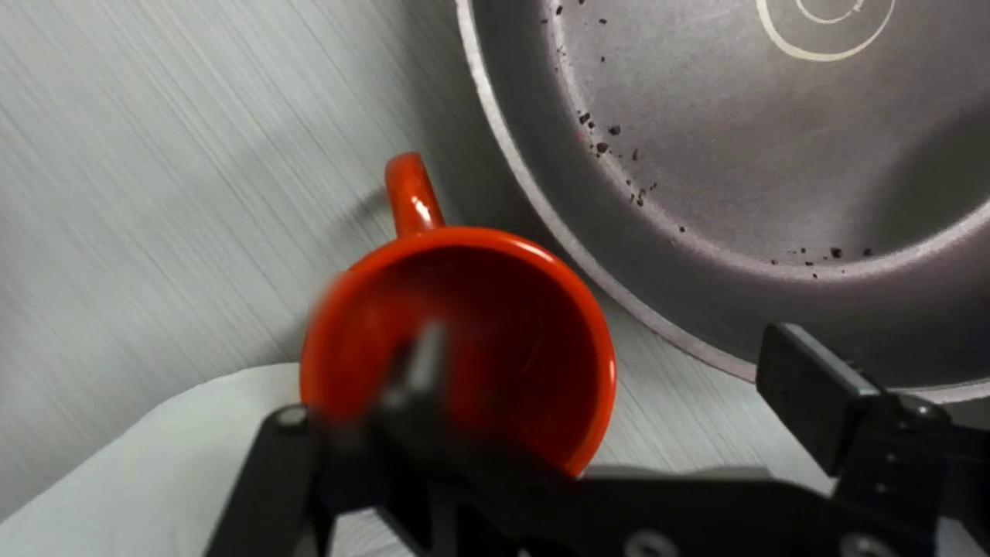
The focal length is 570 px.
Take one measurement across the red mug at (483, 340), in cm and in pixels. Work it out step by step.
True span ≈ 8.2 cm
Edge pixels: (345, 272), (612, 404)
Span in the image = √((612 - 345)² + (404 - 272)²) = 298 px
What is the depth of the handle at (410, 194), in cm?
17.2
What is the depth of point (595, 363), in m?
0.161
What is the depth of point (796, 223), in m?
0.238
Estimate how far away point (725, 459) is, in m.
0.253
